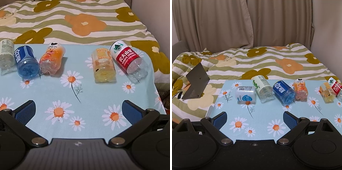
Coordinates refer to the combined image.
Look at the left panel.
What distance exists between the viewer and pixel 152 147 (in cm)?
5.2

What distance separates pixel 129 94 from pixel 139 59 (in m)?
0.100

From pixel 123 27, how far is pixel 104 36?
17.5 centimetres

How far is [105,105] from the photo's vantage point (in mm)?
332

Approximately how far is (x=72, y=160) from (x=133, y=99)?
1.054 ft

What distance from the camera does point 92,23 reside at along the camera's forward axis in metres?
0.853

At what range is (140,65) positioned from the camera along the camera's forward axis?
35.9 centimetres

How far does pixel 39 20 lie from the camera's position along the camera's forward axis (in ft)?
2.865

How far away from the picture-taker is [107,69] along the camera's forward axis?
33.1cm

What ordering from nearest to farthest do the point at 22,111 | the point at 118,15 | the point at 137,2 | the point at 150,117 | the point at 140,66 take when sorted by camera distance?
the point at 150,117 < the point at 22,111 < the point at 140,66 < the point at 118,15 < the point at 137,2

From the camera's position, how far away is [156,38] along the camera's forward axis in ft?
2.958

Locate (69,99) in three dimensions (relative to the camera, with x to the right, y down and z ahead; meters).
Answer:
(-0.040, 0.037, 0.339)

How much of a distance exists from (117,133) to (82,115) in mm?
92

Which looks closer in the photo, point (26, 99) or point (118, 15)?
point (26, 99)

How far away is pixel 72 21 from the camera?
835mm

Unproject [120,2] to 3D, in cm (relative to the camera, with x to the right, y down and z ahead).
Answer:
(32.7, -72.4, 100.6)

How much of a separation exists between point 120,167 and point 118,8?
3.842 feet

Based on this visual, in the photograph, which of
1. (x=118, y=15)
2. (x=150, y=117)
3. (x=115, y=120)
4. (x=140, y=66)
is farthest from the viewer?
(x=118, y=15)

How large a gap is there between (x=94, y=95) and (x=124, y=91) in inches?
3.27

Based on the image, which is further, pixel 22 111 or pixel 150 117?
pixel 22 111

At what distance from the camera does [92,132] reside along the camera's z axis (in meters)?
0.292

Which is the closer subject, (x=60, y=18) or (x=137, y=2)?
(x=60, y=18)

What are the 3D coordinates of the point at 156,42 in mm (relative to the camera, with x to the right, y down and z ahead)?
(391, -216, 628)
